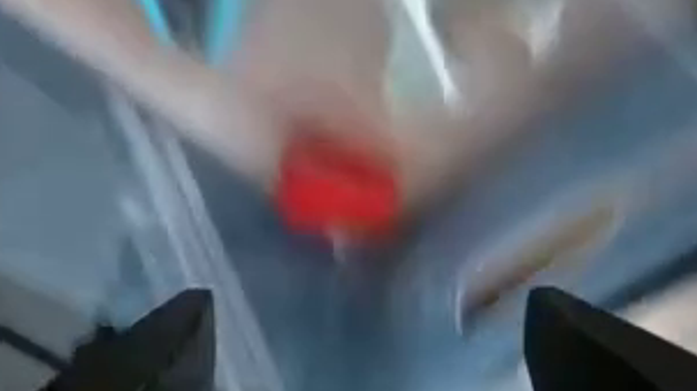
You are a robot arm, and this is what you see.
the red block broader than 3 inches No.
So how far away from us is the red block in this picture? A rough figure will do. Answer in a sentence. I'd estimate 10 inches.
